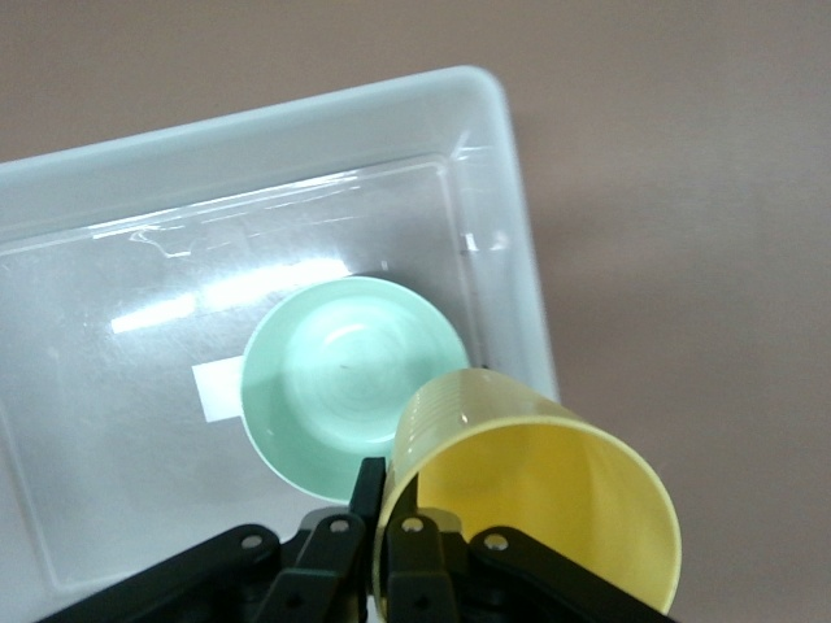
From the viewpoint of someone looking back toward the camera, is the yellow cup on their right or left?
Left
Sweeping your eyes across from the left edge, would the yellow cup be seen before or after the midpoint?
After
